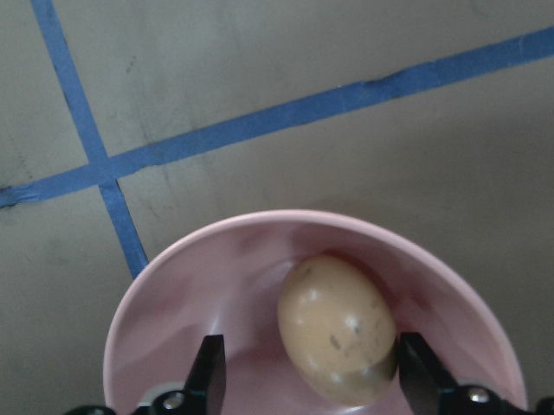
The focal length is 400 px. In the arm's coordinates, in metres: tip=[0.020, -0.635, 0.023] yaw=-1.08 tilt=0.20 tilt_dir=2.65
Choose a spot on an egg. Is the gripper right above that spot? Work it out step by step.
Egg: pixel (338, 328)
Where the gripper would land: (310, 352)
Gap right in the picture ≈ 0.011 m
Gap up in the picture ≈ 0.021 m
Picture right, in the arm's axes = (cos(yaw), sin(yaw)) = (cos(-1.08), sin(-1.08)) = (0.471, -0.882)
Picture up, in the arm's axes = (-sin(yaw), cos(yaw)) = (0.882, 0.471)
Move = gap right × picture right + gap up × picture up = 0.011 × (0.471, -0.882) + 0.021 × (0.882, 0.471) = (0.024, 0.000) m
Goal = tip + move = (0.020, -0.635) + (0.024, 0.000) = (0.044, -0.635) m
Distance to move = √(0.024² + 0.000²) = 0.024 m
Lined up (within 0.02 m)? 0.024 ≥ 0.02, so no
